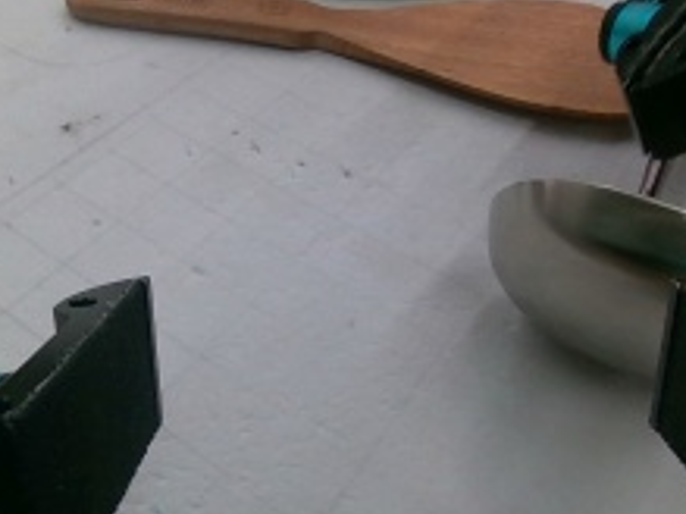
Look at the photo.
So how far away from us is point 615,36 in this picture?
A. 48mm B. 307mm C. 89mm D. 165mm
D.
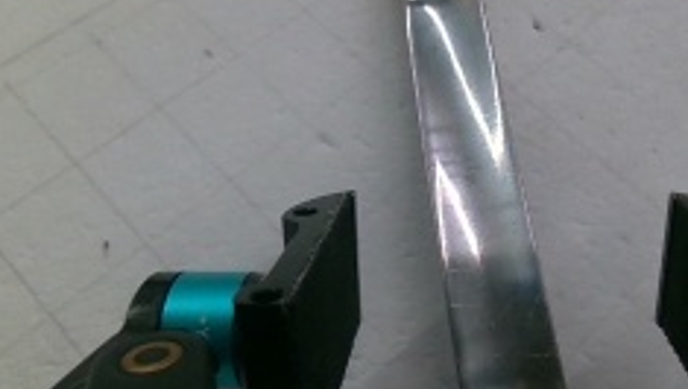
So how far away from us is point 247,51 in this picture?
A. 257mm B. 447mm C. 147mm
C.
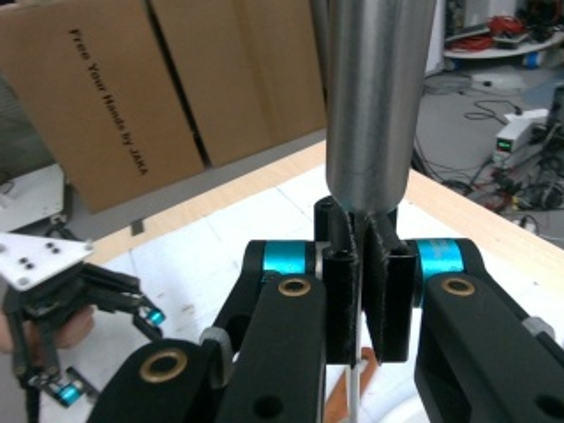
So how far away from us is point 133,163 in this picture?
A. 2024mm B. 4444mm C. 9754mm
A.
